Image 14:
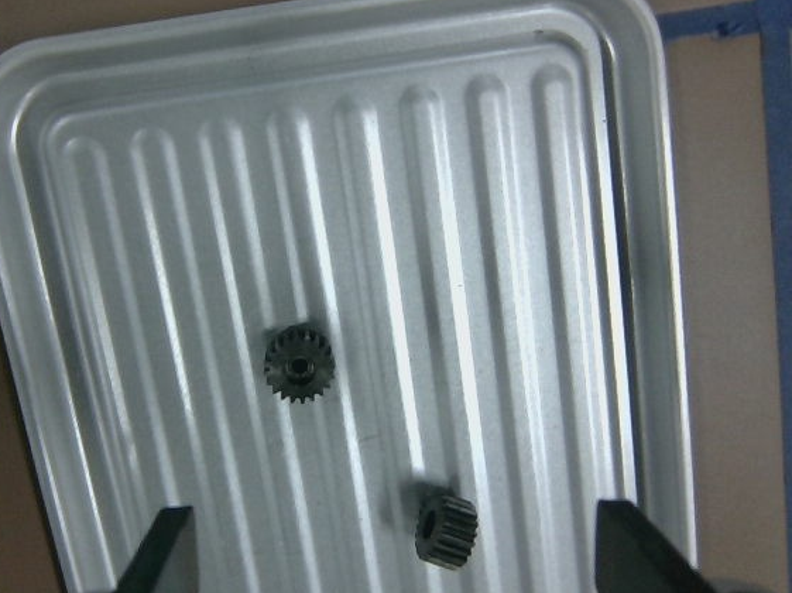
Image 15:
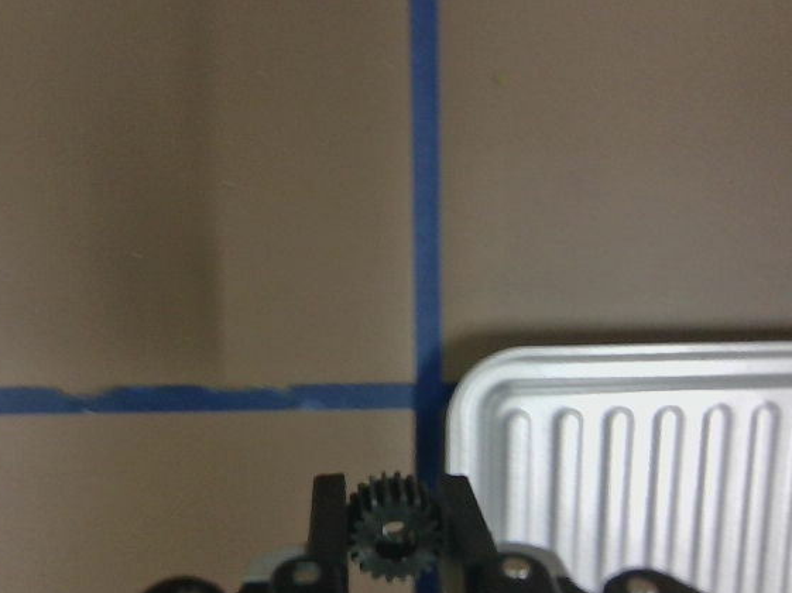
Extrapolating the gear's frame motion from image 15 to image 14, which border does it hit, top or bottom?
top
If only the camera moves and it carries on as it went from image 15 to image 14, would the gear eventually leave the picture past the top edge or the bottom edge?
the top edge
